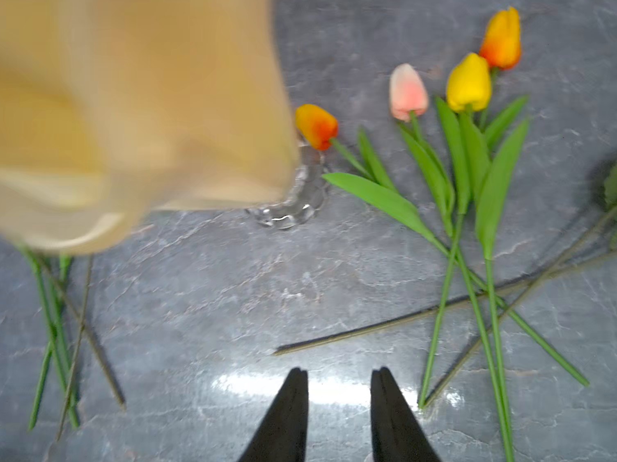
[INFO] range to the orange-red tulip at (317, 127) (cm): 25.3
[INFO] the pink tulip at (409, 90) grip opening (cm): 3.3
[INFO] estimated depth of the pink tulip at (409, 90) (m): 0.247
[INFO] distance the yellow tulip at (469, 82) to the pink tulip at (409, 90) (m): 0.049
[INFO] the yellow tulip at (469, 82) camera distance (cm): 23.6
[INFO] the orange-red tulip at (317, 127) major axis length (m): 0.043
